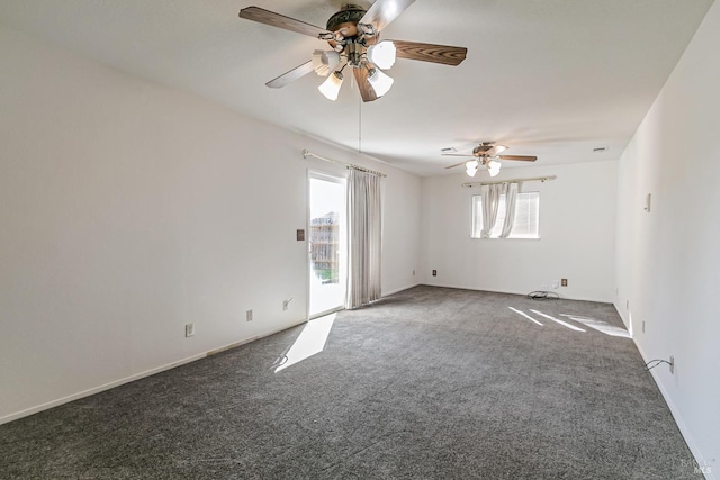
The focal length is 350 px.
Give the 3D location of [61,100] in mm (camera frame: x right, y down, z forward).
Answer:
(-2091, -976, 2441)

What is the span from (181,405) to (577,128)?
16.0 feet

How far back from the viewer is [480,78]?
9.25 ft

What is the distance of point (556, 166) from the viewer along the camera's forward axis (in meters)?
6.34

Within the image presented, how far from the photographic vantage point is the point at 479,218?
7.23 meters

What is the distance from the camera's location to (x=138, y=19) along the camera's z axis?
2.07 m

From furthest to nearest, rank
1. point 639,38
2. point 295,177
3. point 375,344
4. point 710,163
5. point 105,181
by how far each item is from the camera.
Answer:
point 295,177 → point 375,344 → point 105,181 → point 639,38 → point 710,163

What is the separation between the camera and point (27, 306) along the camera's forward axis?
2.28 metres

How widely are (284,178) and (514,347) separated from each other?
3243 mm

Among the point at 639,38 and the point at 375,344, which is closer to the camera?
the point at 639,38

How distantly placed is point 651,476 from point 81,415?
3.36 metres

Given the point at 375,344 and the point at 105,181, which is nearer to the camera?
the point at 105,181

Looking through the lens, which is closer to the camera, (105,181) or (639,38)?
(639,38)

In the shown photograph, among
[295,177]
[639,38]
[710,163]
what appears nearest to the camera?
[710,163]

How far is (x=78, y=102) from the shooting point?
8.30ft

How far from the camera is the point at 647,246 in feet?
10.7

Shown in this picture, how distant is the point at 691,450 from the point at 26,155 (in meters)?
4.38

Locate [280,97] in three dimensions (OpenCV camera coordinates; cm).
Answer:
(-75, -134, 328)

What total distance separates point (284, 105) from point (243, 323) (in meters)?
2.34

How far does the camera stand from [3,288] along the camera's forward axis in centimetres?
219

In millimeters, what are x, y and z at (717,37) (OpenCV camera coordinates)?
(1849, -1048, 1806)

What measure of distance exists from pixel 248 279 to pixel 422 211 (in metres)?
4.88

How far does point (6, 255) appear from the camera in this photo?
7.20 ft
